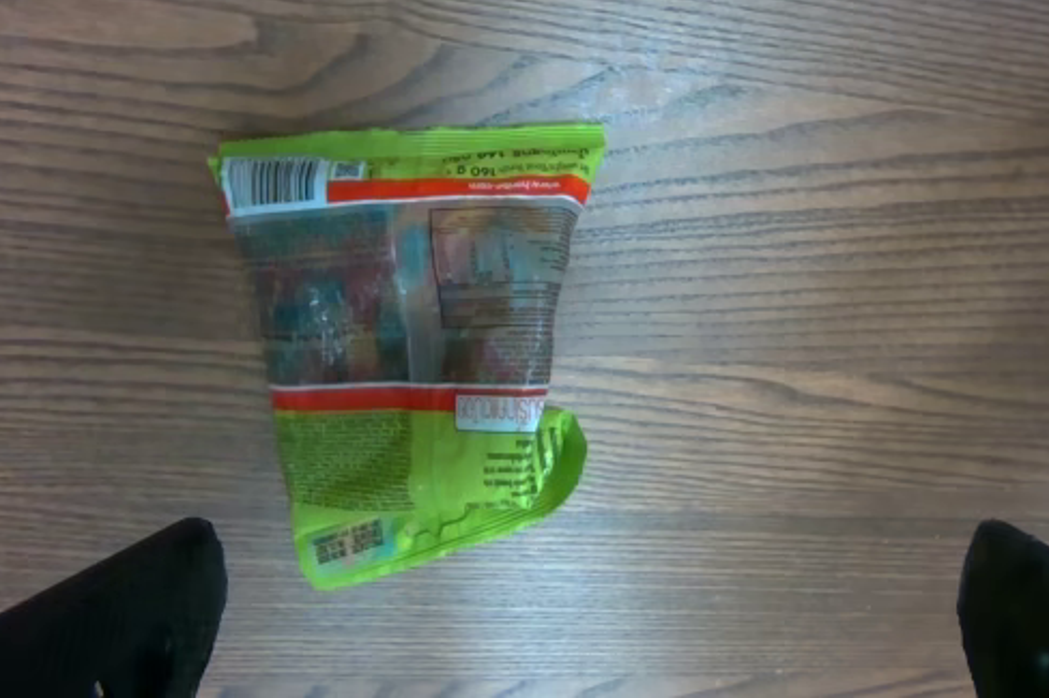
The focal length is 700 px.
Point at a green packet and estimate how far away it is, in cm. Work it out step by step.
Position in the image: (403, 226)
Edge pixels: (402, 132), (492, 537)
Size in pixels = √((492 - 402)² + (537 - 132)²) = 415 px
Actual size ≈ 15.3 cm
Depth = focal length × actual size / size in pixels = 700 × 15.3 / 415 = 25.8 cm
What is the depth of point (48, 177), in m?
0.254
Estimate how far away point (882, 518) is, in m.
0.346
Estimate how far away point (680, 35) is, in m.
0.278
